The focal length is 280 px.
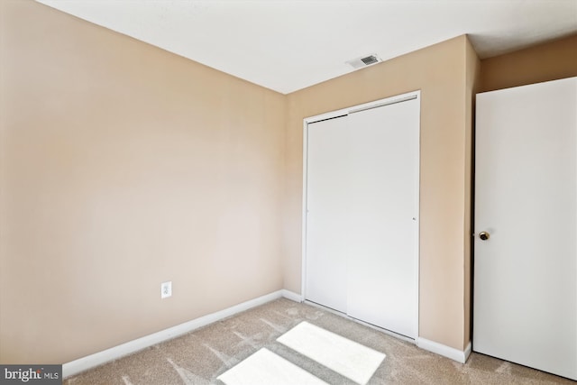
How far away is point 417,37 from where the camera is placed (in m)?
2.15

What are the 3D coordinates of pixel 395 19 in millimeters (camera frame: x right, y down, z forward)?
(740, -1200, 1927)

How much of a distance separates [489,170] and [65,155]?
3.10 meters

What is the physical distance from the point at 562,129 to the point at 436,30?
112cm

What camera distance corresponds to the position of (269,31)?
2.07m

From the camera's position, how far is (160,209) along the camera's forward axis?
2340 millimetres

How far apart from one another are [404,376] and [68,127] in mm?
2860

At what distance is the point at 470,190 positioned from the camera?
7.32 ft

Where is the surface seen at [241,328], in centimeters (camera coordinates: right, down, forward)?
(-44, 125, 256)

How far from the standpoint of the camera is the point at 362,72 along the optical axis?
270 cm

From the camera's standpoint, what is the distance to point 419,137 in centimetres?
233

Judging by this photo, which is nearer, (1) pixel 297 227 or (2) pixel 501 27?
(2) pixel 501 27

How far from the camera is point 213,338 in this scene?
7.84ft

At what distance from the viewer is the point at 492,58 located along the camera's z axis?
250 cm

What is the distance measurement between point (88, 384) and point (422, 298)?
2.48 m

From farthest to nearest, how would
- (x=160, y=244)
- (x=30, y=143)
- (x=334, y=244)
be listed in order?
(x=334, y=244) → (x=160, y=244) → (x=30, y=143)

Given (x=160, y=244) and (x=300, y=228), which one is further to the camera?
(x=300, y=228)

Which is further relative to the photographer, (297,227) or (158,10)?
(297,227)

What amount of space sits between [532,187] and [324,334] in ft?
6.58

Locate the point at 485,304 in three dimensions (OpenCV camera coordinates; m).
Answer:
(1.55, 0.88, 2.19)

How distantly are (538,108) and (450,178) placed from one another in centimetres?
77

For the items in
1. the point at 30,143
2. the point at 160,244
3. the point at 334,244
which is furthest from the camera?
the point at 334,244

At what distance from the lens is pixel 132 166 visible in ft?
7.17
